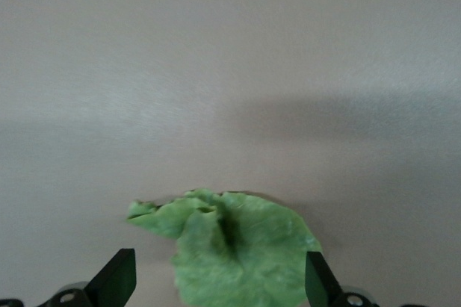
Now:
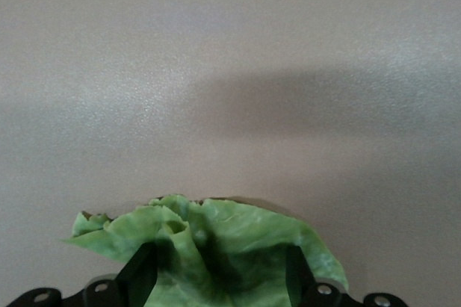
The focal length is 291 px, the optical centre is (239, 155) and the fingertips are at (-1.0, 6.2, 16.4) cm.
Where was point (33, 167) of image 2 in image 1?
[102, 167]
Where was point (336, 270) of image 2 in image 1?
[316, 247]
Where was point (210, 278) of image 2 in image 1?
[226, 248]
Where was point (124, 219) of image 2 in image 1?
[167, 208]
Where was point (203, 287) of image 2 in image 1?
[221, 254]
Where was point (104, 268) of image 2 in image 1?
[148, 241]
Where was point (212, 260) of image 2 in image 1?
[228, 234]
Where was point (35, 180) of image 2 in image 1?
[102, 175]
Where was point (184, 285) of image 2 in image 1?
[206, 254]
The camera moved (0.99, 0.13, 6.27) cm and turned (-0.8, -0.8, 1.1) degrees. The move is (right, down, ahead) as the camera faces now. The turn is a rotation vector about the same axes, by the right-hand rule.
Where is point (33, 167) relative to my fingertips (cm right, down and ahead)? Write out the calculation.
Same point in image 1: (102, 167)
Lens distortion: small
Corrected for the turn = (102, 167) rotated by (0.8, 0.8, -1.1) degrees = (107, 165)
Shift in x = 107 - 33 = 74 px
Pixels from centre = 107 - 239 = -132 px
Depth = (focal length · move right - pixels from centre · move ahead) / shift = (291 · 0.99 - (-132) · 6.27) / 74 = (288.09 - (-827.64)) / 74 = 1115.73 / 74 = 15.1 cm
Right of the camera = (x - centre x) · depth / focal length = (33 - 239) · 15.1 / 291 = -10.7 cm
Down from the camera = (y - centre y) · depth / focal length = (167 - 155) · 15.1 / 291 = 0.6 cm
Offset = (right, down, depth) - fingertips = (-10.7, 0.6, 15.1) - (-1.0, 6.2, 16.4) = (-9.7, -5.6, -1.3) cm
Is that point where the fingertips would close? no
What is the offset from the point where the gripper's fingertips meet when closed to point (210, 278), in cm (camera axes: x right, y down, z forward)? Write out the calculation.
Same point in image 1: (226, 248)
Lens distortion: small
Corrected for the turn = (226, 248) rotated by (0.8, 0.8, -1.1) degrees = (232, 244)
Shift in y = 244 - 278 = -34 px
Pixels from centre = 244 - 155 = 89 px
Depth = (focal length · move down - pixels from centre · move ahead) / shift = (291 · 0.13 - 89 · 6.27) / (-34) = (37.83 - 558.03) / (-34) = -520.2 / (-34) = 15.3 cm
Right of the camera = (x - centre x) · depth / focal length = (210 - 239) · 15.3 / 291 = -1.5 cm
Down from the camera = (y - centre y) · depth / focal length = (278 - 155) · 15.3 / 291 = 6.5 cm
Offset = (right, down, depth) - fingertips = (-1.5, 6.5, 15.3) - (-1.0, 6.2, 16.4) = (-0.5, 0.3, -1.1) cm
Is that point where the fingertips would close? yes
